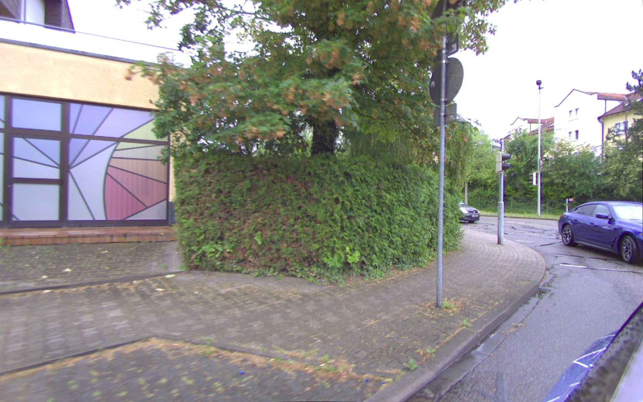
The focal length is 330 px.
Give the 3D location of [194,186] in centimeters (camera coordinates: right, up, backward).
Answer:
(-197, 16, -532)

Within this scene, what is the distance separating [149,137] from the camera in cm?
842

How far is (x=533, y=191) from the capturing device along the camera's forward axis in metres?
31.9

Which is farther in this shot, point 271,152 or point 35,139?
point 35,139

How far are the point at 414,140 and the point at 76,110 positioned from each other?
7.79 meters

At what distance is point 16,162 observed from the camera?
7419mm

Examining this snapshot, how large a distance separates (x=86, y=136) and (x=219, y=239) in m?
5.09

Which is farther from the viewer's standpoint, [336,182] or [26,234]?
[26,234]

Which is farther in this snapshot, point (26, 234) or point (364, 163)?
point (26, 234)

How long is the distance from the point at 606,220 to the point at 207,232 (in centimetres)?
1040

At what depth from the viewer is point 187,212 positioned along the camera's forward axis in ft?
17.9

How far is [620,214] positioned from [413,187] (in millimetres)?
8625

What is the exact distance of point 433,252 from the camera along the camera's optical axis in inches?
296

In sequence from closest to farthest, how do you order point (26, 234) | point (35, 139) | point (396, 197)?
point (396, 197) → point (26, 234) → point (35, 139)

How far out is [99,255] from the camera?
6.08m

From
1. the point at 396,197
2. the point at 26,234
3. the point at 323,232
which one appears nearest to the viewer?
the point at 323,232

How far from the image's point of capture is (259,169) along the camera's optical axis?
514cm

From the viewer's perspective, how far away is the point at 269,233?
515cm

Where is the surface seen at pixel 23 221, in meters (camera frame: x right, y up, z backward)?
(-6.59, -0.52, -7.47)

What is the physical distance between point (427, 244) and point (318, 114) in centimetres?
444

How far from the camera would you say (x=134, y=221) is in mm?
8350

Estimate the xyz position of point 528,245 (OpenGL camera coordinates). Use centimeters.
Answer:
(636, -139, -999)

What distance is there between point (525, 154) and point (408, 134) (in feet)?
102
